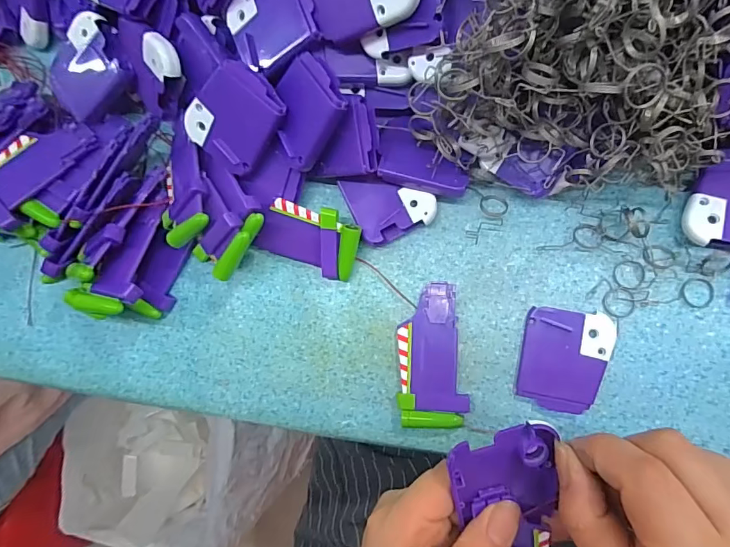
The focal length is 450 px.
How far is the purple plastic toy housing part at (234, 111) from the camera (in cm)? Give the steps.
Edges: (264, 78), (209, 154)
True span ≈ 5.8 cm
Span in pixels = √((264 - 209)² + (154 - 78)²) = 94 px
Depth = focal length · true span / span in pixels = 450 · 5.8 / 94 = 27.8 cm
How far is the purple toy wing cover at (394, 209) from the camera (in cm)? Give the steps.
Edges: (344, 199), (437, 203)
True span ≈ 6.2 cm
Span in pixels = √((437 - 344)² + (203 - 199)²) = 93 px
Depth = focal length · true span / span in pixels = 450 · 6.2 / 93 = 30.0 cm
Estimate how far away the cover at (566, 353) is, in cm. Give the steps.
Edges: (574, 311), (557, 411)
True span ≈ 6.3 cm
Span in pixels = √((574 - 557)² + (411 - 311)²) = 101 px
Depth = focal length · true span / span in pixels = 450 · 6.3 / 101 = 28.1 cm
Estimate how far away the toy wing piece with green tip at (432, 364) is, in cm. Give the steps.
Edges: (432, 282), (432, 428)
True span ≈ 9.3 cm
Span in pixels = 428 - 282 = 146 px
Depth = focal length · true span / span in pixels = 450 · 9.3 / 146 = 28.7 cm
